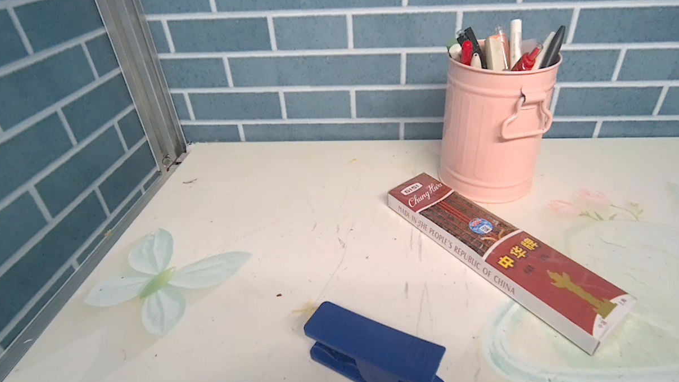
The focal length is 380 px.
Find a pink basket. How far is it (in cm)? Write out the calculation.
Location: (497, 122)
Endpoints: (444, 126), (542, 134)
Span in the image = sqrt((542 - 444)**2 + (134 - 126)**2) = 98 px
True span ~ 8.3 cm
Distance = focal length * true span / span in the image = 380 * 8.3 / 98 = 32.2 cm
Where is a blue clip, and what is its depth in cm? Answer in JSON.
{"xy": [392, 361], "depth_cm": 20.2}
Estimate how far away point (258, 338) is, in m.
0.250
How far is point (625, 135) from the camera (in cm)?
47.1
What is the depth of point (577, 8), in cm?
40.3
